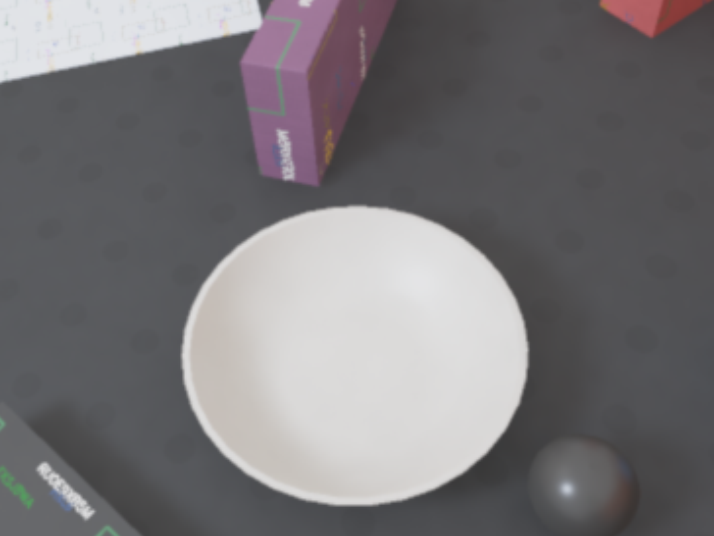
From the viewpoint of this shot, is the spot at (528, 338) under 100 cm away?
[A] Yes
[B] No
[A] Yes
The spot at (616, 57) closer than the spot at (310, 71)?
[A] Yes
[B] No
[B] No
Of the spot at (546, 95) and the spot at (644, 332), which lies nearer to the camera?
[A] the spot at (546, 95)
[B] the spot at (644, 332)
[B] the spot at (644, 332)
